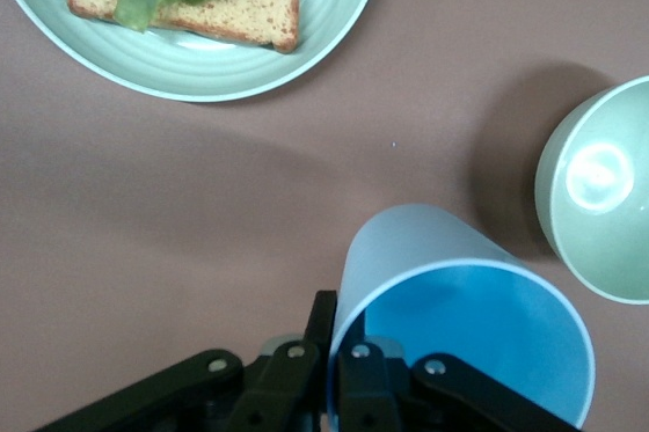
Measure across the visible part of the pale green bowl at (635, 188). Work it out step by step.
Actual span ≈ 13.1 cm
Edges: (635, 80), (635, 302)
Span in the image = 302 − 80 = 222 px
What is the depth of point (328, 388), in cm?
12.5
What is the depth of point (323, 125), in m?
0.275
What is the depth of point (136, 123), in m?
0.259
